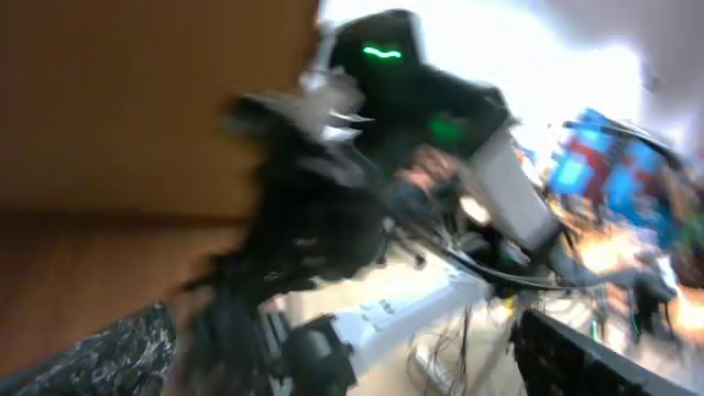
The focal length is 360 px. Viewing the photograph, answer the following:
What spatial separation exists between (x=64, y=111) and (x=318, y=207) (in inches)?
27.48

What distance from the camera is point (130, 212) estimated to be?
0.79 meters

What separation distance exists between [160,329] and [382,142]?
20.8cm

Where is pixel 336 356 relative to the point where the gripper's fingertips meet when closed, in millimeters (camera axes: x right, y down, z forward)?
(-17, 137, 288)

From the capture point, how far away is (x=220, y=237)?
80.5cm

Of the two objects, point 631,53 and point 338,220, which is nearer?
point 338,220

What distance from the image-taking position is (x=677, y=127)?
2620 mm

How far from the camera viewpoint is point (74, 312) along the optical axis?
1.722 feet

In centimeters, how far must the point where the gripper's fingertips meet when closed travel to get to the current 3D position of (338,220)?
13.1

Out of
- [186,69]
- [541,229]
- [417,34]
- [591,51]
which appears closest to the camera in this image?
[417,34]

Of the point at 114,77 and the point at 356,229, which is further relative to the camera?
the point at 114,77

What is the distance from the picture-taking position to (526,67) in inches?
97.69

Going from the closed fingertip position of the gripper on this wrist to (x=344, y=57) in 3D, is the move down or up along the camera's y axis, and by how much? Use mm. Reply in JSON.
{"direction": "up", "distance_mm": 128}

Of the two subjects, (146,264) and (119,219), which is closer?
(146,264)

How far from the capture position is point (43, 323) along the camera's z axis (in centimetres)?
49.5

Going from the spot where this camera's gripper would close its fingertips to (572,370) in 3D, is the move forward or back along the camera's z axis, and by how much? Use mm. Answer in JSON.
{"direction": "back", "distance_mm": 21}

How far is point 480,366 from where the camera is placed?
1673 millimetres

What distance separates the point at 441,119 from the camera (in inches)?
11.10

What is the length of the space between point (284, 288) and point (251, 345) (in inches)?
1.55

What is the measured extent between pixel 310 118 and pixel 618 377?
0.545 ft

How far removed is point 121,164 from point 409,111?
706mm

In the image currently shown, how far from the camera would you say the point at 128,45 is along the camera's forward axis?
2.128 ft

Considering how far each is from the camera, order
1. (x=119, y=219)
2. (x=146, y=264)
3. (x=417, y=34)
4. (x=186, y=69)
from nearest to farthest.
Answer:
(x=417, y=34)
(x=146, y=264)
(x=186, y=69)
(x=119, y=219)

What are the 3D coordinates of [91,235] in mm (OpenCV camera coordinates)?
(-504, 72, 683)

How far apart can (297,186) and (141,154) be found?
2.195 ft

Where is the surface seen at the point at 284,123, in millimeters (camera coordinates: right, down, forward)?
(-35, -39, 184)

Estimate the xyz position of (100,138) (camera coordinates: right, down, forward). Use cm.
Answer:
(-50.0, -12.1, 70.2)
